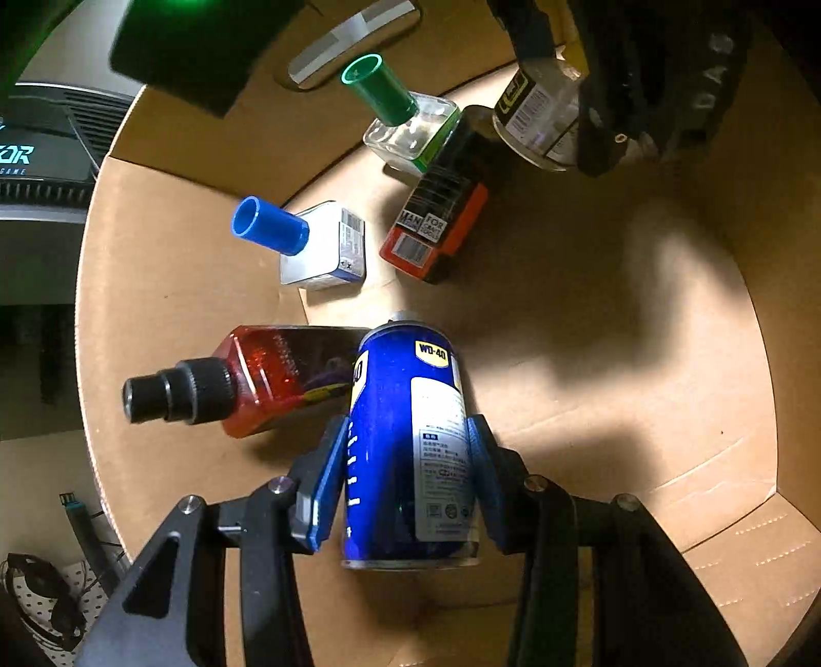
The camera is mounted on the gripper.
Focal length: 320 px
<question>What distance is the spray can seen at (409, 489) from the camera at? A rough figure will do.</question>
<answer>That's 3 inches.</answer>
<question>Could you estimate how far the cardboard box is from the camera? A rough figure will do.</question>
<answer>The depth is 6 inches.</answer>
